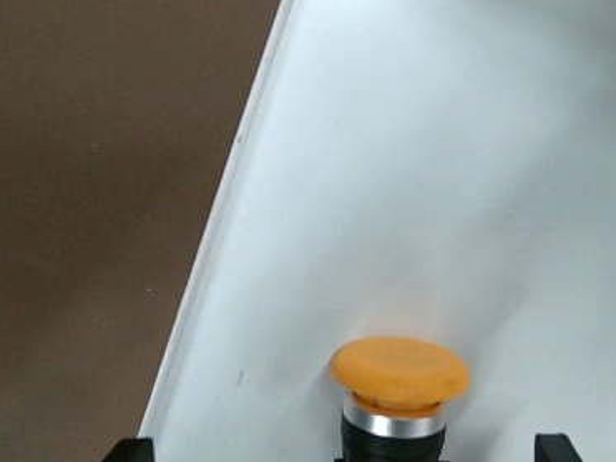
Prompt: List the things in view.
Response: Orange-yellow mushroom-shaped button, white panel, brown surface, black gripper tips

Prompt: I'd like the distance from the camera to the surface at (266, 2). Measure in centimetres.
Response: 39.4 cm

Prompt: What's the z-distance of the surface at (117, 175) from the camera? Measure in centimetres.
Response: 41.1 cm

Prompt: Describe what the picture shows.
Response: An orange-yellow mushroom-shaped button with a silver collar and black base is seen against a white panel beside a brown surface, with black gripper tips at the bottom edge.

Prompt: What depth does the camera see the surface at (231, 211) at? Measure in centimetres.
Response: 19.0 cm

Prompt: Say the depth of the button at (394, 451). Measure in centimetres.
Response: 16.8 cm

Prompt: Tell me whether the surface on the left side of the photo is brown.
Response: Yes, the surface on the left is brown.

